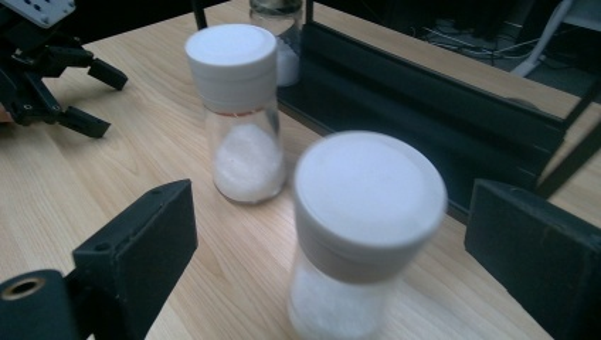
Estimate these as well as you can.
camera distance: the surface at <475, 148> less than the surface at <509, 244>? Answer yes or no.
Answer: No.
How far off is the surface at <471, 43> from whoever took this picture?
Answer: 207.2 centimeters.
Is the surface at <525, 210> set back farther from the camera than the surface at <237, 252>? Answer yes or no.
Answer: No.
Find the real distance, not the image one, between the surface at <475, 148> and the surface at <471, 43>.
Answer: 219.8 centimeters.
